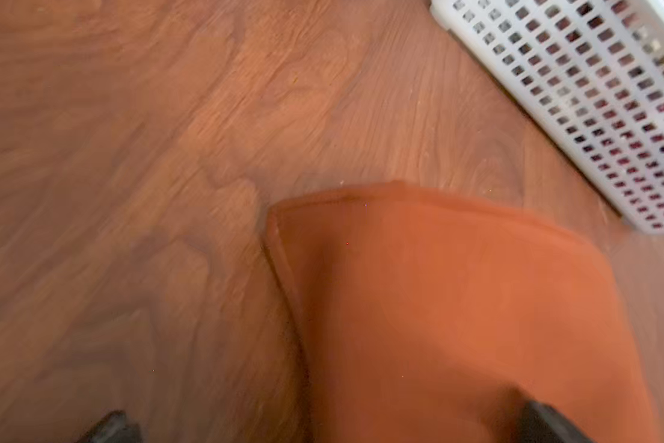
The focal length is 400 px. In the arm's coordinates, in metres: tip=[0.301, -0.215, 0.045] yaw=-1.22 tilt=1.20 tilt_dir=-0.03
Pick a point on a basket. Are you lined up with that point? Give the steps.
Basket: pixel (584, 42)
Going straight down, the gripper lands at: (250, 429)
Offset right in the picture ≈ 0.174 m
Offset up in the picture ≈ 0.220 m
Picture right, in the arm's axes = (cos(yaw), sin(yaw)) = (cos(-1.22), sin(-1.22)) = (0.344, -0.939)
Picture up, in the arm's axes = (-sin(yaw), cos(yaw)) = (0.939, 0.344)
Move = offset right · picture right + offset up · picture up = 0.174 · (0.344, -0.939) + 0.220 · (0.939, 0.344) = (0.266, -0.088) m
Goal = tip + move = (0.301, -0.215) + (0.266, -0.088) = (0.567, -0.303) m
Distance to move = √(0.266² + (-0.088)²) = 0.280 m
Lined up (within 0.02 m)? 0.280 ≥ 0.02, so no
